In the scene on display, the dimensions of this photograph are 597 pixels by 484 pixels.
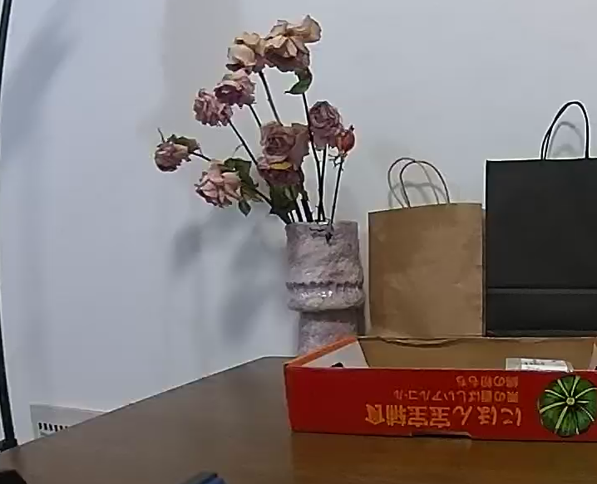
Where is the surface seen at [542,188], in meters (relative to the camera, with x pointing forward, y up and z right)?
(0.869, 0.087, 0.357)

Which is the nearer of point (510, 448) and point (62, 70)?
point (510, 448)

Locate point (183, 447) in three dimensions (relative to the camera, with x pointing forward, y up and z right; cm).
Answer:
(59.7, -20.2, -12.2)

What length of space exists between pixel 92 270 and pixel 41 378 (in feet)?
1.16

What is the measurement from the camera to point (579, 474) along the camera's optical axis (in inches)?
16.99

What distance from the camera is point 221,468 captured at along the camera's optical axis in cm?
52.5

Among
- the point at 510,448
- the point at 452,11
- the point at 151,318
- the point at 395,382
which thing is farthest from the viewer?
the point at 151,318

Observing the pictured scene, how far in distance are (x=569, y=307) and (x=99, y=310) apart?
3.386ft

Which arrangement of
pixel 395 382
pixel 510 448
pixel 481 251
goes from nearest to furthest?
pixel 510 448 < pixel 395 382 < pixel 481 251

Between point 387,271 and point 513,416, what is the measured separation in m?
0.52

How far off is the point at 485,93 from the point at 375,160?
0.23 m

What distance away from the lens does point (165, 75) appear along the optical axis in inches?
52.04

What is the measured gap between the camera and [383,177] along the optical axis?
1.09 metres

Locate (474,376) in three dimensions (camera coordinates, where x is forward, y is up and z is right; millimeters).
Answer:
(545, -124, 161)

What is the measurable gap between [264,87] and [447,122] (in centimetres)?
36.3

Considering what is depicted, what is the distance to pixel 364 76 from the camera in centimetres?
111.3

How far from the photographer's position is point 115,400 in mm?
1382

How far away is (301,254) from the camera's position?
1.02m

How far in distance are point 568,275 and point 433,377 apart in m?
0.40

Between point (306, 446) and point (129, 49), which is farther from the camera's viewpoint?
point (129, 49)

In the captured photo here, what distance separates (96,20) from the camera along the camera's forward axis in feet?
4.70

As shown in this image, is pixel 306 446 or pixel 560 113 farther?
pixel 560 113

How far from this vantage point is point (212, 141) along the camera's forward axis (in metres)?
1.25
